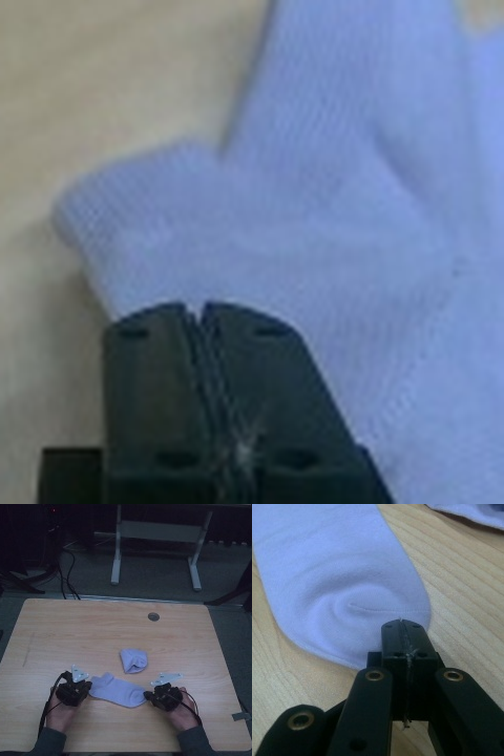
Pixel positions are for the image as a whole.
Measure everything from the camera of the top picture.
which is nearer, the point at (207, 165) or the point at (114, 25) the point at (207, 165)
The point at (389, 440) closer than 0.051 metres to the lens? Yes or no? no
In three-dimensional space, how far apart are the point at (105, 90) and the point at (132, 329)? about 0.065 metres
